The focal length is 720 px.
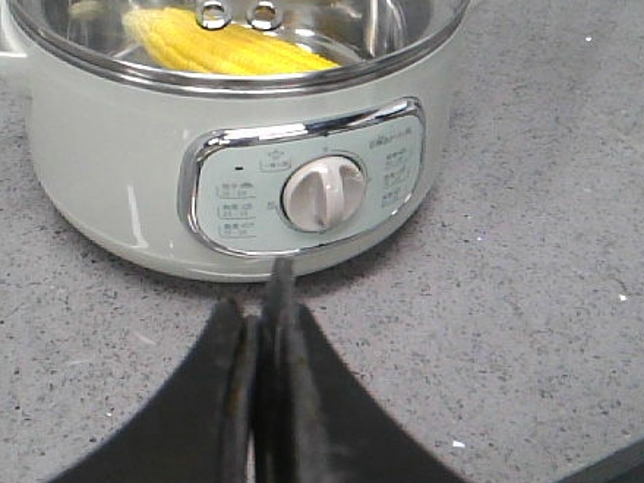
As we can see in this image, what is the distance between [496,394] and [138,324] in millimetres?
178

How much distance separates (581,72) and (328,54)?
0.755 feet

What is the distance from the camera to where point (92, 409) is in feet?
1.075

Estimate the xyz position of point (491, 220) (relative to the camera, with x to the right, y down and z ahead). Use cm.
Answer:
(10.0, -1.3, 43.8)

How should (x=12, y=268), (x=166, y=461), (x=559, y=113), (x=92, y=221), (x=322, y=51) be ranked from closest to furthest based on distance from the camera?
(x=166, y=461), (x=92, y=221), (x=12, y=268), (x=322, y=51), (x=559, y=113)

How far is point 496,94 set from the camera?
0.538 m

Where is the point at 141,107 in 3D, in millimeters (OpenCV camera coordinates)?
(-75, -56, 292)

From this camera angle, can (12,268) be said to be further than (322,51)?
No

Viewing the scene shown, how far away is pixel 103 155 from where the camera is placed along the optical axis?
1.043 ft

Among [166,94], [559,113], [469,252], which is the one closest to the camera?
[166,94]

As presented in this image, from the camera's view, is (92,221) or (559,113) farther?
(559,113)

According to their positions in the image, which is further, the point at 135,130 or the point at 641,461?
the point at 641,461

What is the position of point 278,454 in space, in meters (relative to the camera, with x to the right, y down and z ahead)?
(-0.006, 0.027, 0.095)

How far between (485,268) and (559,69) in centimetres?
23.8

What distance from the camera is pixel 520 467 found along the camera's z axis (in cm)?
32.7

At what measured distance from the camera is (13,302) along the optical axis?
36.6 centimetres

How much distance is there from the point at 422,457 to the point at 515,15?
61.6cm

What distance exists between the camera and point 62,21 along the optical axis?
0.345 metres

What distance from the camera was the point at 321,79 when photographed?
0.966 ft

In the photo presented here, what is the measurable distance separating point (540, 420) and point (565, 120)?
0.826 ft

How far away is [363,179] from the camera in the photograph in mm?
326

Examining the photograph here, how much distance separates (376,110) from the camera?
314 mm

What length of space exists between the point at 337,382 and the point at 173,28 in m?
0.354
